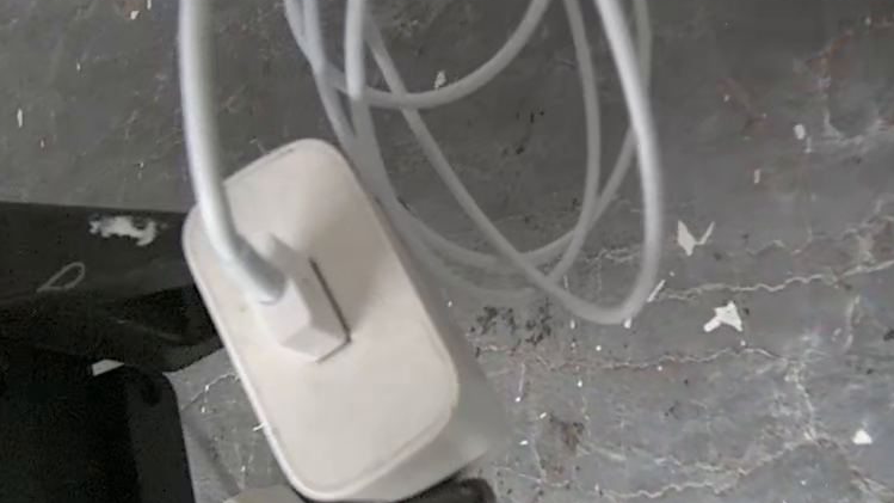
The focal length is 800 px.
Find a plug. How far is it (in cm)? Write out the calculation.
Position in the image: (343, 350)
Opposite edges: (248, 164), (420, 492)
Apparent size = sqrt((420 - 248)^2 + (492 - 164)^2) = 370 px
Real size ≈ 5.0 cm
Distance = focal length * real size / apparent size = 800 * 5.0 / 370 = 10.8 cm
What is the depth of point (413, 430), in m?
0.105
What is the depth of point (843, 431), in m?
0.208
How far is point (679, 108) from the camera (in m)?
0.236
